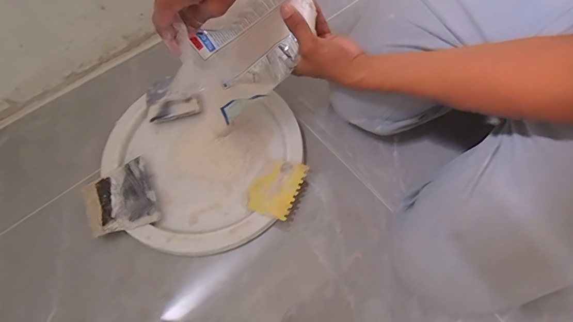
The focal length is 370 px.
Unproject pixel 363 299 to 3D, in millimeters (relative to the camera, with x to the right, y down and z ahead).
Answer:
(98, 177, 473)

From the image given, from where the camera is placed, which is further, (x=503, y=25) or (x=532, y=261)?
(x=503, y=25)

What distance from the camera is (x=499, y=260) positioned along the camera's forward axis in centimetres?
35.1

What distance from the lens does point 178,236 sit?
0.504 meters

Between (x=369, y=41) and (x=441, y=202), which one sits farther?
(x=369, y=41)

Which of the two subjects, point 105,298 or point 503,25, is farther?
point 105,298

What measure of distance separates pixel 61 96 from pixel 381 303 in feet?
2.030

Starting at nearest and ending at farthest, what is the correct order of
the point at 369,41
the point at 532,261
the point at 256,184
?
the point at 532,261 < the point at 369,41 < the point at 256,184

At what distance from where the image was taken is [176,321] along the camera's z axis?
0.468m

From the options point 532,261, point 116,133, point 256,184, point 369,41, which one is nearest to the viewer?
point 532,261

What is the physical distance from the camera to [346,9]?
0.703 meters

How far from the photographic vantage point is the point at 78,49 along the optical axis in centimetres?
62.1

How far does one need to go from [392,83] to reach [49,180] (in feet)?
1.733

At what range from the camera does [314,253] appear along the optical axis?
50.5cm

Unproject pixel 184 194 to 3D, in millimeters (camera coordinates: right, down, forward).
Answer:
(-152, 50, 550)

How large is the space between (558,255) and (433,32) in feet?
0.849

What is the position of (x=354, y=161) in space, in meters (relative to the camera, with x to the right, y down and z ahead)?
(0.104, 0.001, 0.564)

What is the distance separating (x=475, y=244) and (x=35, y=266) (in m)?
0.560

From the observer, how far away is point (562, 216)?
1.055 feet

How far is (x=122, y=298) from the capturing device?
0.493m

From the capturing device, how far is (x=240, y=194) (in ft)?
1.768

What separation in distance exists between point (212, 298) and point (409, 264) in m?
0.254

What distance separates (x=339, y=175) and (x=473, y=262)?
23.2cm
